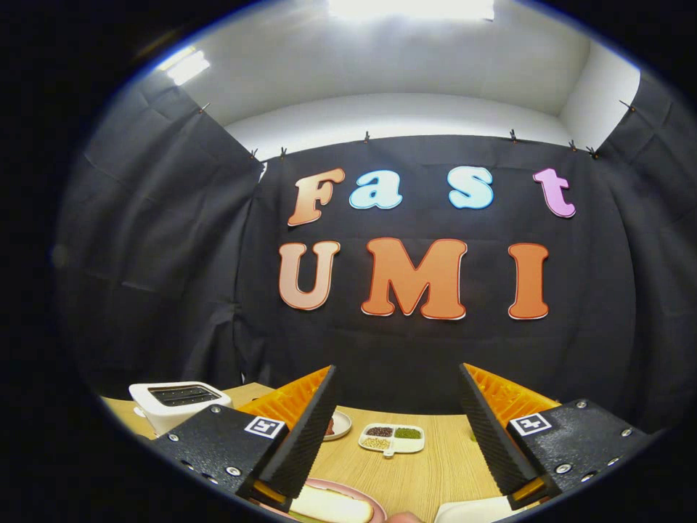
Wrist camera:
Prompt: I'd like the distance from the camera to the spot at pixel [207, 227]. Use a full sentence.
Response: From the viewpoint of this photo, the spot at pixel [207, 227] is 42.2 in away.

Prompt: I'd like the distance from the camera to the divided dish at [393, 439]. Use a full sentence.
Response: From the viewpoint of this photo, the divided dish at [393, 439] is 16.1 in away.

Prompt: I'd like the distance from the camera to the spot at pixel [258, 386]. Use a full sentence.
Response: From the viewpoint of this photo, the spot at pixel [258, 386] is 29.7 in away.

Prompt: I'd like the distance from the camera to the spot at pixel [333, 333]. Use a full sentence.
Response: From the viewpoint of this photo, the spot at pixel [333, 333] is 34.6 in away.

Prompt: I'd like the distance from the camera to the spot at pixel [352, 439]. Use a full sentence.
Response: From the viewpoint of this photo, the spot at pixel [352, 439] is 16.8 in away.

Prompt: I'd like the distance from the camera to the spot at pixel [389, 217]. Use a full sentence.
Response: From the viewpoint of this photo, the spot at pixel [389, 217] is 37.8 in away.

